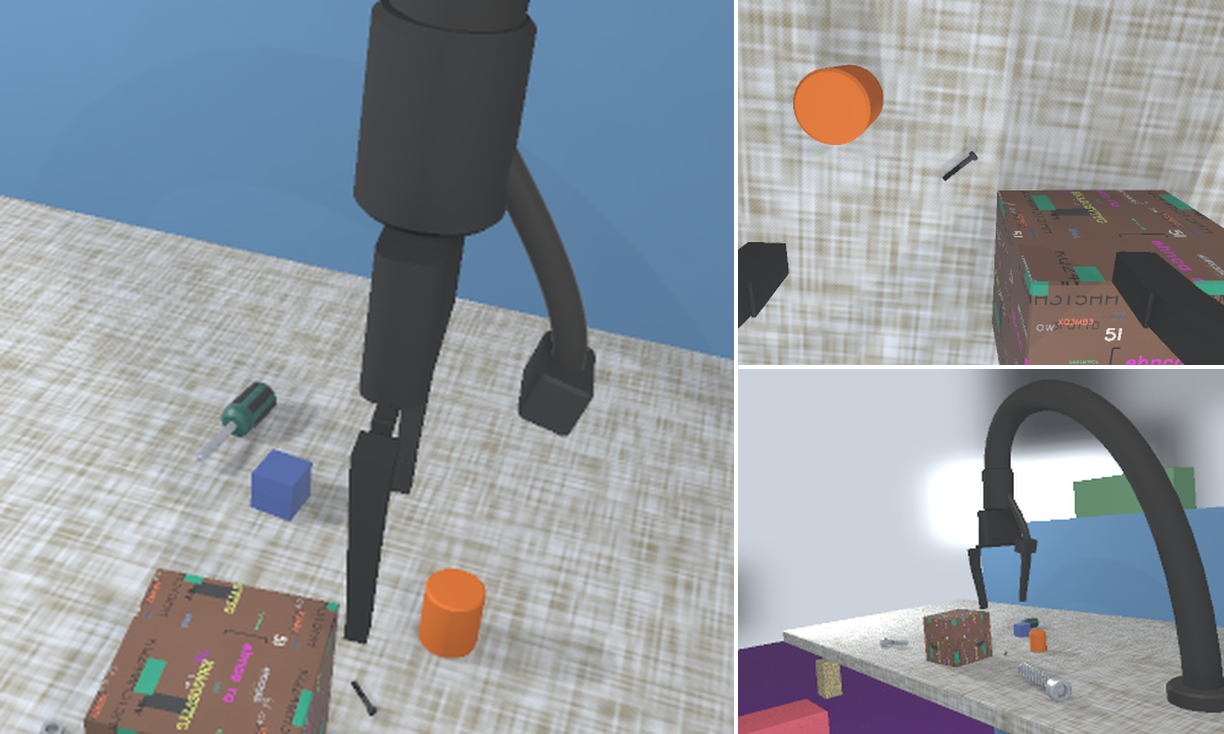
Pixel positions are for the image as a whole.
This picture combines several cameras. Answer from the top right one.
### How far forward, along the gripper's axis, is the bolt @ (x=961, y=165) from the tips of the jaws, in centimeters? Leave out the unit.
8.8

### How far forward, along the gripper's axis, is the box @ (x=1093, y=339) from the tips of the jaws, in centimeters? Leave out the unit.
1.1

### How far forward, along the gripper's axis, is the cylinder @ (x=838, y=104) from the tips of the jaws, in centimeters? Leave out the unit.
5.5

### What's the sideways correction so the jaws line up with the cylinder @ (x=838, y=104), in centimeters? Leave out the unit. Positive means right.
-4.5

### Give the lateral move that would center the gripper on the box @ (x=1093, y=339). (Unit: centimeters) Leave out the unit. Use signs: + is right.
+4.8

